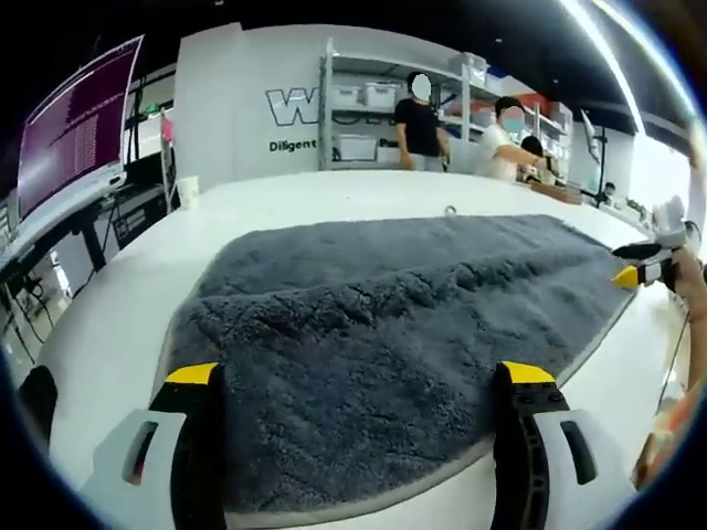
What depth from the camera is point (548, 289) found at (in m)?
0.177

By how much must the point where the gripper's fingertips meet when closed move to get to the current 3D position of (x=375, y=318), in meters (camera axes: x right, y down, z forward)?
(0.014, -0.015, 0.028)

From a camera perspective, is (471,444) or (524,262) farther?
(524,262)

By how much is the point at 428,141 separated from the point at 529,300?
2005 millimetres

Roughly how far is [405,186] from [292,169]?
221.6 centimetres

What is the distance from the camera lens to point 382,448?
7.7 cm

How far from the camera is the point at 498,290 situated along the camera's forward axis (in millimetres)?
179

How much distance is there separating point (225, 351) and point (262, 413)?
0.159 ft

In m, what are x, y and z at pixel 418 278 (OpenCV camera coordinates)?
(0.046, 0.011, 0.175)

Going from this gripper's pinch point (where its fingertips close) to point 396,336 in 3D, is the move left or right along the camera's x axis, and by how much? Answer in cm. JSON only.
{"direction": "right", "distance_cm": 2.6}

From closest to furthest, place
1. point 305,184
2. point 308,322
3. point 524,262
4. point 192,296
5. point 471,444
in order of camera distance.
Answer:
point 471,444
point 308,322
point 192,296
point 524,262
point 305,184

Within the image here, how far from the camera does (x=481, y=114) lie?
7.475 ft

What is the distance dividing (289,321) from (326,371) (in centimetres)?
4.1

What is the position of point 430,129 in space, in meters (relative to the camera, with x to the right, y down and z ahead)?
(0.630, -1.178, 1.739)

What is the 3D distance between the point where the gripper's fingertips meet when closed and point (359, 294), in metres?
0.045

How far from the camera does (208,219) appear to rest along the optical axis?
391 mm

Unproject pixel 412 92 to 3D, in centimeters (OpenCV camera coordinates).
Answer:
(47.4, -150.2, 160.0)

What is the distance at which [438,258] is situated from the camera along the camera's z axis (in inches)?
9.11

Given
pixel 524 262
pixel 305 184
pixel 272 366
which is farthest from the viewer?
pixel 305 184

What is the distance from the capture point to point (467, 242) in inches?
10.68

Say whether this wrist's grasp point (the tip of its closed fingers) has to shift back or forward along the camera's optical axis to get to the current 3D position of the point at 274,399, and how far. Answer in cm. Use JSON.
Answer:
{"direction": "back", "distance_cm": 2.7}

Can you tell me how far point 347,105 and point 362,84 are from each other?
60.4 cm

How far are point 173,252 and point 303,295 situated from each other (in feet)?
0.839

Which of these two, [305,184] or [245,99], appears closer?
[305,184]

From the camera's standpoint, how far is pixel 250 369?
11.1 centimetres

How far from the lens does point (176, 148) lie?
173.4 centimetres
